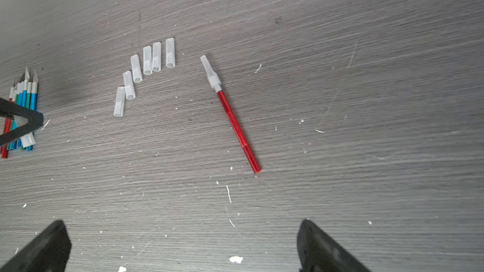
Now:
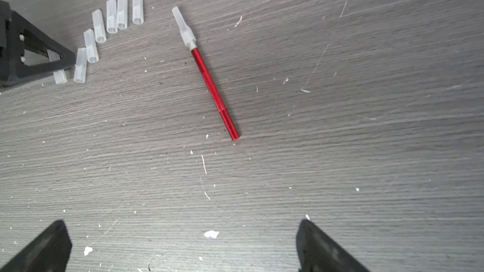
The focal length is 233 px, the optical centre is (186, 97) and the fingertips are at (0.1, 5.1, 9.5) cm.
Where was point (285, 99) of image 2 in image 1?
[301, 138]
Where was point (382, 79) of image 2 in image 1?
[387, 123]
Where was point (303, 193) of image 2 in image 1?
[320, 224]
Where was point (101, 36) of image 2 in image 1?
[138, 77]
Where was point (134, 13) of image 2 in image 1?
[167, 58]
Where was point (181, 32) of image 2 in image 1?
[208, 76]
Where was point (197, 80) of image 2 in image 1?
[222, 118]
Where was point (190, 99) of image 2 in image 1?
[216, 134]
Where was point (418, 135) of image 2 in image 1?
[423, 174]
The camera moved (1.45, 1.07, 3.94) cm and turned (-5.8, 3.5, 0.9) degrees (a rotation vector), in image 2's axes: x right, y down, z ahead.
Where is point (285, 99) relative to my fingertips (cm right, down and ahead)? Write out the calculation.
Same point in image 1: (301, 138)
Lens distortion: small, but non-square pixels can throw off triangulation
Depth by eye: about 21.0 cm
Right of the camera = (x - centre x) * depth / focal length = (285 - 186) * 21.0 / 233 = 8.9 cm
Down from the camera = (y - centre y) * depth / focal length = (99 - 97) * 21.0 / 233 = 0.2 cm
Offset = (right, down, depth) - fingertips = (8.9, 0.2, 21.0) - (0.1, 5.1, 9.5) = (8.8, -4.9, 11.5) cm
Between the fingers? no
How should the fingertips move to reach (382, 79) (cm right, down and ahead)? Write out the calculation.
Same point in image 1: (387, 123)
Lens distortion: small
Without the rotation = (387, 123) rotated by (5.8, -3.5, -0.9) degrees = (363, 96)
Shift in x = 363 - 382 = -19 px
Pixels from centre = 363 - 186 = 177 px
Depth = (focal length * move right - pixels from centre * move ahead) / shift = (233 * 1.45 - 177 * 3.94) / (-19) = (337.85 - 697.38) / (-19) = -359.53 / (-19) = 18.9 cm
Right of the camera = (x - centre x) * depth / focal length = (382 - 186) * 18.9 / 233 = 15.9 cm
Down from the camera = (y - centre y) * depth / focal length = (79 - 97) * 18.9 / 233 = -1.5 cm
Offset = (right, down, depth) - fingertips = (15.9, -1.5, 18.9) - (0.1, 5.1, 9.5) = (15.8, -6.6, 9.4) cm
Between the fingers? no
